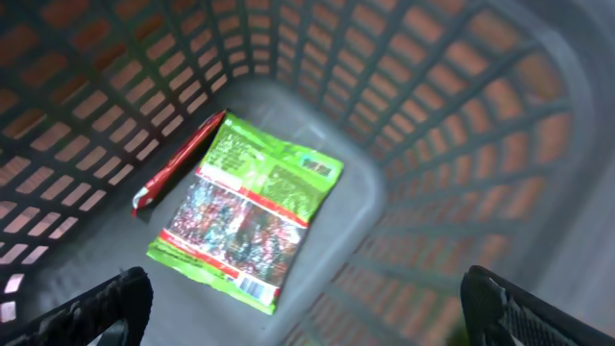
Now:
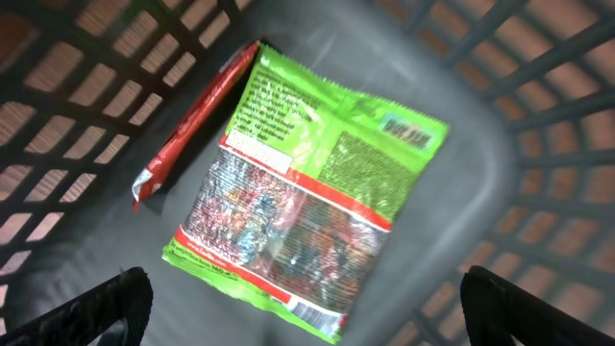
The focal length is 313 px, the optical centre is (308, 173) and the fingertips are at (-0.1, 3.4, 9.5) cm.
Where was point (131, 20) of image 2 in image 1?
[152, 95]
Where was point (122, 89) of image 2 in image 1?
[137, 134]
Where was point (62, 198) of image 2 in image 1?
[81, 206]
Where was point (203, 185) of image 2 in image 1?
[182, 200]
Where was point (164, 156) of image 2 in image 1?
[157, 179]
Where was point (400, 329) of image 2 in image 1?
[316, 297]
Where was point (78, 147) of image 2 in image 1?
[102, 169]
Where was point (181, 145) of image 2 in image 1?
[169, 173]
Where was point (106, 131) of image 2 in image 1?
[121, 161]
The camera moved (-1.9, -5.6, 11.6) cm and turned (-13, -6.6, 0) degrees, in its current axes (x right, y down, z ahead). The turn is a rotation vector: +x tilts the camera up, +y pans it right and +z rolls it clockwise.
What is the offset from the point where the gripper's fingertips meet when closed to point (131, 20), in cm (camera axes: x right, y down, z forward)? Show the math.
Same point in image 1: (152, 95)
Lens distortion: small
Corrected for the turn = (152, 95) rotated by (13, 6.6, 0) degrees = (184, 20)
Shift in x = 184 - 131 = 53 px
Pixels from centre = 184 - 308 = -124 px
Depth = (focal length × move right - pixels from centre × move ahead) / shift = (313 × (-1.9) - (-124) × 11.6) / 53 = (-594.7 - (-1438.4)) / 53 = 843.7 / 53 = 15.9 cm
Right of the camera ≈ -9.1 cm
Down from the camera ≈ -7.9 cm
Offset = (right, down, depth) - fingertips = (-9.1, -7.9, 15.9) - (-0.1, 3.4, 9.5) = (-9.0, -11.3, 6.4) cm
Between the fingers? no
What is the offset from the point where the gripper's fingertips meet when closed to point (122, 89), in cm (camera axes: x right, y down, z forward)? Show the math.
Same point in image 1: (137, 134)
Lens distortion: small
Corrected for the turn = (137, 134) rotated by (13, 6.6, 0) degrees = (174, 63)
Shift in x = 174 - 122 = 52 px
Pixels from centre = 174 - 308 = -134 px
Depth = (focal length × move right - pixels from centre × move ahead) / shift = (313 × (-1.9) - (-134) × 11.6) / 52 = (-594.7 - (-1554.4)) / 52 = 959.7 / 52 = 18.5 cm
Right of the camera = (x - centre x) × depth / focal length = (122 - 308) × 18.5 / 313 = -11.0 cm
Down from the camera = (y - centre y) × depth / focal length = (89 - 173) × 18.5 / 313 = -5.0 cm
Offset = (right, down, depth) - fingertips = (-11.0, -5.0, 18.5) - (-0.1, 3.4, 9.5) = (-10.9, -8.4, 9.0) cm
Between the fingers? no
